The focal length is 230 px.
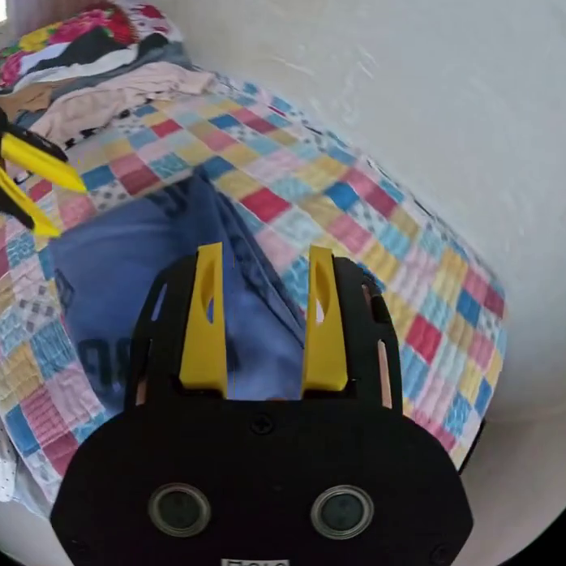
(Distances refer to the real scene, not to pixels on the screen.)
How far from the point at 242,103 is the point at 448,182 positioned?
0.634m

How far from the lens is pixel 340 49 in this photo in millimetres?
356

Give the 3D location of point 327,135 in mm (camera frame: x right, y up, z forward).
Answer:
(132, 399, 538)

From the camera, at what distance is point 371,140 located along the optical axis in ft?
1.638

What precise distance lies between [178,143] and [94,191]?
9.13 inches

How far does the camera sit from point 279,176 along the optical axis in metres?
0.446

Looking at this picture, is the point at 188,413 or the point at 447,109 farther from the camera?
the point at 447,109

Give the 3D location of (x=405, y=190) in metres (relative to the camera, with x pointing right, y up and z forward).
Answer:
(0.317, 0.221, 0.505)

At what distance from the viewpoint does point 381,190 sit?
485 millimetres

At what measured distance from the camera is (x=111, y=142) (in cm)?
39.9

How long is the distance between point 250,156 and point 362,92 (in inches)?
13.14

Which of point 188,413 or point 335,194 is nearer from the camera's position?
point 188,413

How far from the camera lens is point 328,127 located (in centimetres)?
55.0

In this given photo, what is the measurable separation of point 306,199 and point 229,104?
447 millimetres

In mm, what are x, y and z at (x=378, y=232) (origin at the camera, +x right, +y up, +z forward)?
(197, 98, 439)

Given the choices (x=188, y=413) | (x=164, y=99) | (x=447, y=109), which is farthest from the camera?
(x=164, y=99)

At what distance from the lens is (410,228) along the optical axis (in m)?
0.467

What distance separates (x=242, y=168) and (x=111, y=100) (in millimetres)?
493

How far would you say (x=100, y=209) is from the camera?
1.071 ft

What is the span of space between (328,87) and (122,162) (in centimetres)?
56.5

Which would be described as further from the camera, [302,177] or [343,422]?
[302,177]

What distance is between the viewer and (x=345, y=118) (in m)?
0.500

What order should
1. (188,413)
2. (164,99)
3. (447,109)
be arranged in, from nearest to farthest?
(188,413)
(447,109)
(164,99)
